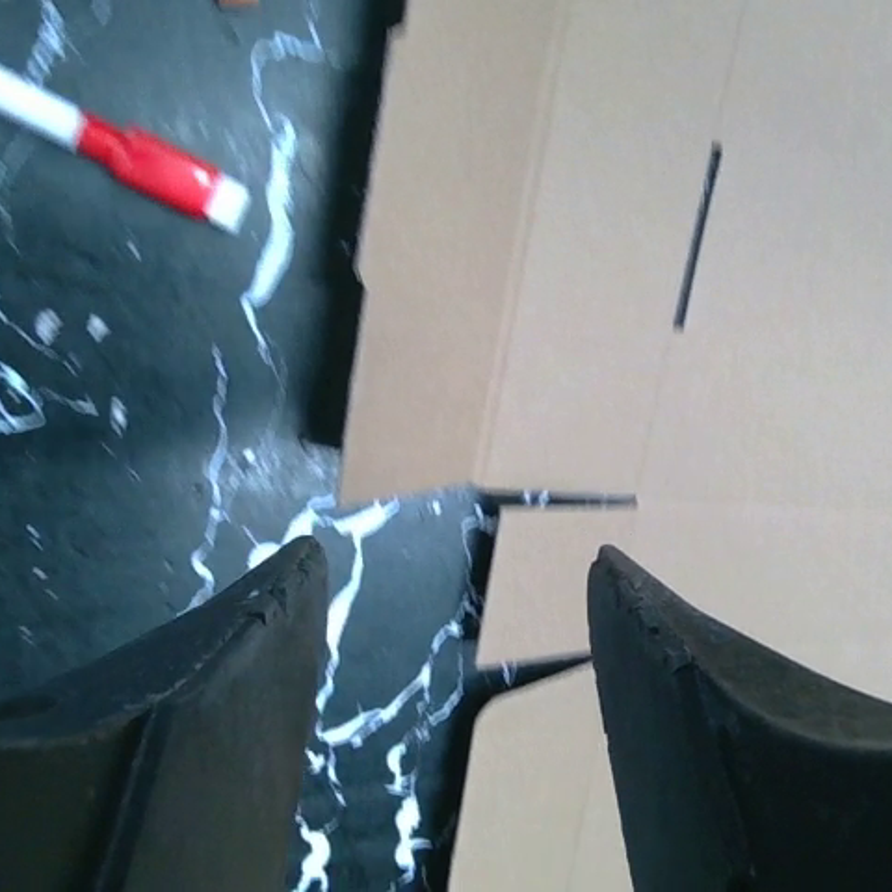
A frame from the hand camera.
Q: Suppose the image were accidentally flipped top-to-bottom. On which side of centre would the red-and-white marker near (149, 166) then be, left or right?
[A] left [B] right
A: [A]
Q: Assuming x increases rightward, does the red-and-white marker near (149, 166) have a larger x-coordinate than the image's centre pixel?
[A] no [B] yes
A: [A]
